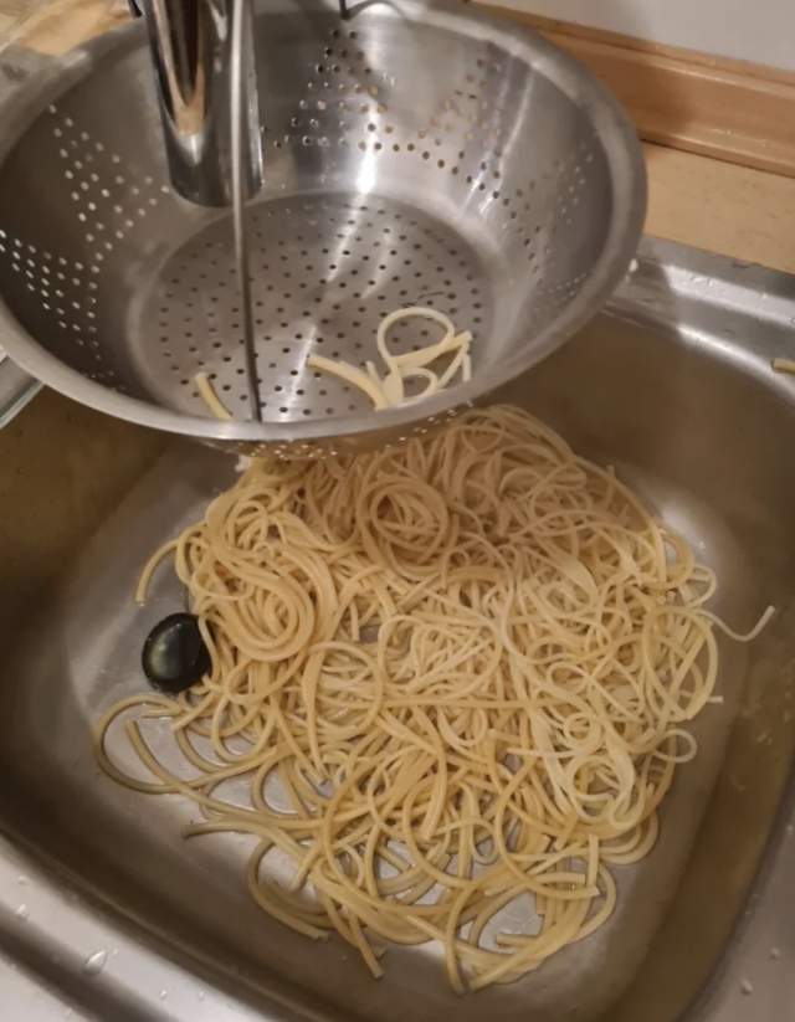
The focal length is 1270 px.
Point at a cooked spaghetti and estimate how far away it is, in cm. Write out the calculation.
Pixel: (439, 689)
Edges: (126, 784), (707, 570)
Apparent span = √((707 - 126)² + (784 - 570)²) = 619 px
Real span ≈ 28.0 cm
Distance = focal length × real span / apparent span = 1270 × 28.0 / 619 = 57.4 cm
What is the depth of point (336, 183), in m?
0.534
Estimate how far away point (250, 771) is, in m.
0.570
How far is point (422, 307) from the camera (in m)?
0.505
